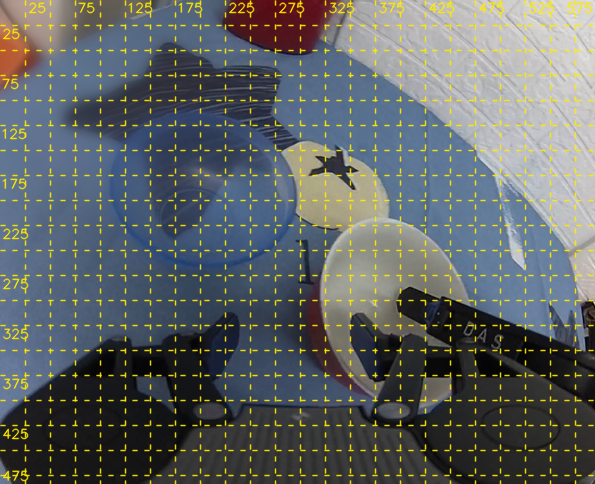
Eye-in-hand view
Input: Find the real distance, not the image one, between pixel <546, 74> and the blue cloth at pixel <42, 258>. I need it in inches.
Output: Straight-line distance, pixel <546, 74> to the blue cloth at pixel <42, 258>: 24.0in.
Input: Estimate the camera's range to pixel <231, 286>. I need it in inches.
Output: Relative to the camera, pixel <231, 286> sits at a depth of 7.1in.
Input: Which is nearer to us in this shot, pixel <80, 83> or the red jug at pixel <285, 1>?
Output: Between pixel <80, 83> and the red jug at pixel <285, 1>, the one closer to the camera is pixel <80, 83>.
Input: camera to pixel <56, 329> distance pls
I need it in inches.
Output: Pixel <56, 329> sits 4.9in from the camera.
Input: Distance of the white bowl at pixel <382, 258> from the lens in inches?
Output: The camera depth at the white bowl at pixel <382, 258> is 7.6in.
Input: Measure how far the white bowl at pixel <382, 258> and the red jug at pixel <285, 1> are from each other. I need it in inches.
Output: The white bowl at pixel <382, 258> and the red jug at pixel <285, 1> are 12.4in apart.
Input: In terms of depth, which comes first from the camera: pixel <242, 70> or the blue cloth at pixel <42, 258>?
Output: Checking pixel <242, 70> against the blue cloth at pixel <42, 258>, the one with less depth is the blue cloth at pixel <42, 258>.
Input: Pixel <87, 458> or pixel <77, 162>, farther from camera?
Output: Of pixel <87, 458> and pixel <77, 162>, the one sitting further away is pixel <77, 162>.
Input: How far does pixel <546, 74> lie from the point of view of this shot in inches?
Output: Pixel <546, 74> is at a depth of 12.1in.
